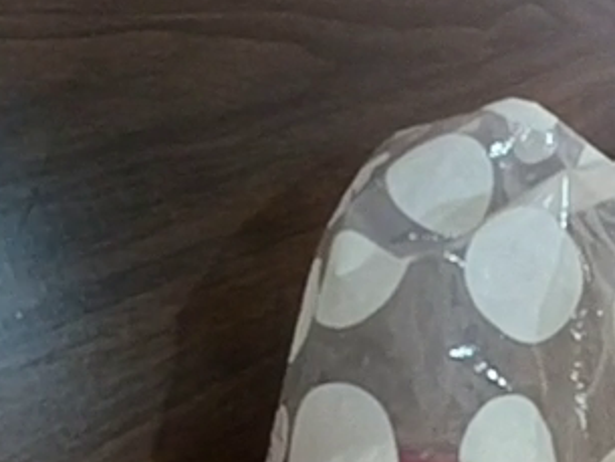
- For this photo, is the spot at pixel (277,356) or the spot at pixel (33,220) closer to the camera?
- the spot at pixel (33,220)
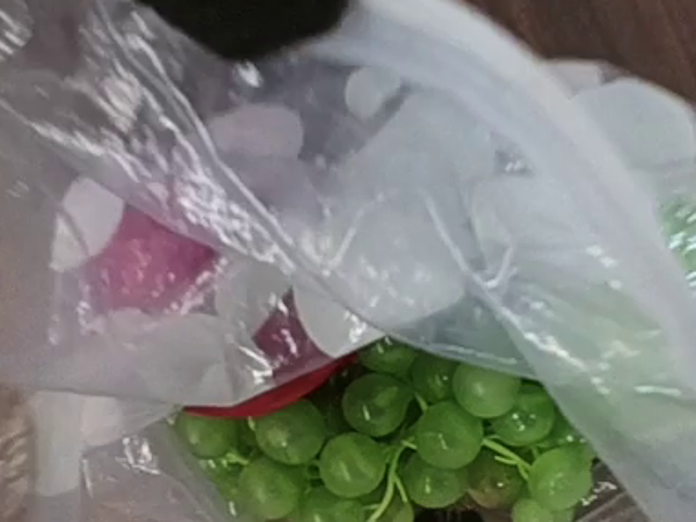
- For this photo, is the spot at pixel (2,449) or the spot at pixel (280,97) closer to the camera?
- the spot at pixel (280,97)
